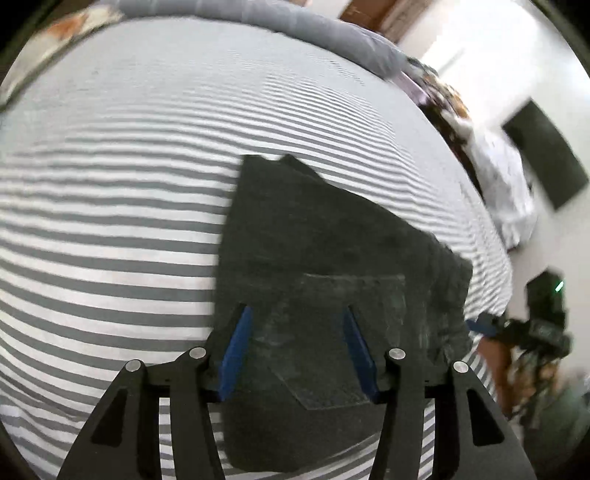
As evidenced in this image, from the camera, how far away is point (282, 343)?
0.15 metres

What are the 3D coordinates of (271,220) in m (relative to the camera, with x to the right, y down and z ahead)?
(-0.019, -0.024, 0.182)

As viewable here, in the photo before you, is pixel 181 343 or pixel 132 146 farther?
pixel 132 146

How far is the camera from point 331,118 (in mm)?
333

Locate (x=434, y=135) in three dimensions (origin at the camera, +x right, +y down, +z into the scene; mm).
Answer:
(575, -475, 723)

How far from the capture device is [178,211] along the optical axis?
15.7 cm

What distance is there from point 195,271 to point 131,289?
0.158 ft

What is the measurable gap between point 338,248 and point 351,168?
14.5 centimetres

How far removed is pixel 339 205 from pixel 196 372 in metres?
0.18

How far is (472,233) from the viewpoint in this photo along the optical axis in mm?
432

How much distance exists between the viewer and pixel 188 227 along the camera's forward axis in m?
0.16

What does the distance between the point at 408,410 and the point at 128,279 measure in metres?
0.16

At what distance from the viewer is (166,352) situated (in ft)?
0.38

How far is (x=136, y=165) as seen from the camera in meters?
0.15

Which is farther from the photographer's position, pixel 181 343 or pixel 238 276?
pixel 238 276

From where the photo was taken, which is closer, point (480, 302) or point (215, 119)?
point (215, 119)

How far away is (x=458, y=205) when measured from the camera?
0.45m

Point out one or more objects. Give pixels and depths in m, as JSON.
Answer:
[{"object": "striped-sheeted bed", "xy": [129, 206], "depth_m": 0.139}]
